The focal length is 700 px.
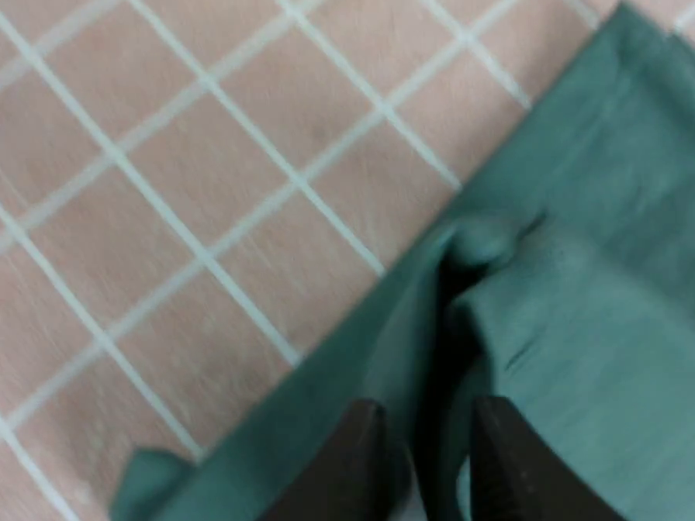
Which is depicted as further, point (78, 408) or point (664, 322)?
point (78, 408)

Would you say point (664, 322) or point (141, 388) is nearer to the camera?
point (664, 322)

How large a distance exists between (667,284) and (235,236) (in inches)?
5.88

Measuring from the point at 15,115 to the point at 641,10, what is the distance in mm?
245

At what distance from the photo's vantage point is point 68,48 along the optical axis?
287 millimetres

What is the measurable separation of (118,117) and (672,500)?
9.19 inches

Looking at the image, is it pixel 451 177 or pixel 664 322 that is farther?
pixel 451 177

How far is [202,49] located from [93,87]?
0.144ft

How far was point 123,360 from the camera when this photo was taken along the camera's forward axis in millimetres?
249

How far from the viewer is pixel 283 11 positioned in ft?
0.935

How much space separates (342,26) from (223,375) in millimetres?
143

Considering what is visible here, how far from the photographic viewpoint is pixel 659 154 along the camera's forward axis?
0.240 m

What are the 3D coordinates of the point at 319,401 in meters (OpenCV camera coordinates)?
(-0.009, 0.046, 0.231)

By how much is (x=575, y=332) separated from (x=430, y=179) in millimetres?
80

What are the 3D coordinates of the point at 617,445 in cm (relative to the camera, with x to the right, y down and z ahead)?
(8.1, 5.6, 20.6)

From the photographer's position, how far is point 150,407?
0.243m

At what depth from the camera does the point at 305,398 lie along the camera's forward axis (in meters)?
0.234

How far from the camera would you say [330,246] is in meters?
0.255

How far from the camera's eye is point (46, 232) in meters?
0.264

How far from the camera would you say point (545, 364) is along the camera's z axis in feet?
0.693

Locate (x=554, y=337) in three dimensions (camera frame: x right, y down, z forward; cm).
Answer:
(6.4, 2.4, 21.3)
